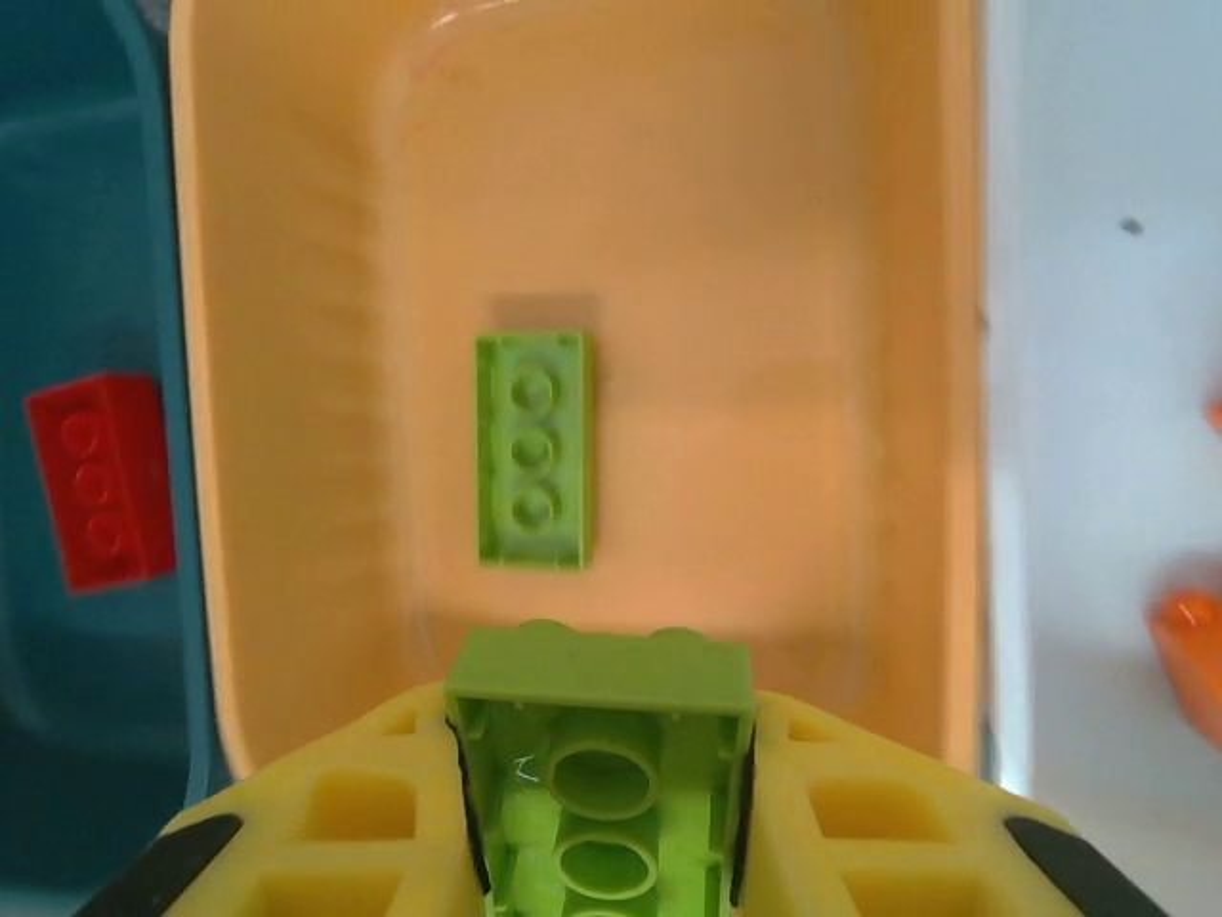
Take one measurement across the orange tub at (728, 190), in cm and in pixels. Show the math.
Real span ≈ 16.2 cm
Edges: (194, 387), (977, 380)
Apparent span = sqrt((977 - 194)^2 + (387 - 380)^2) = 783 px
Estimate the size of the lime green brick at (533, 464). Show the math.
Real span ≈ 6.3 cm
Edges: (533, 333), (533, 564)
Apparent span = 564 - 333 = 231 px
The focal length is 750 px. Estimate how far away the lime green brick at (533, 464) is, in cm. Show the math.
Depth = focal length * real span / apparent span = 750 * 6.3 / 231 = 20.5 cm
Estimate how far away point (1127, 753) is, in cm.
18.2
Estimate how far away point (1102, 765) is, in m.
0.185
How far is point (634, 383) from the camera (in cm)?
20.5
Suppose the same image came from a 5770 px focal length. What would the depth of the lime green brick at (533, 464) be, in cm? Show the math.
Depth = focal length * real span / apparent span = 5770 * 6.3 / 231 = 157.4 cm
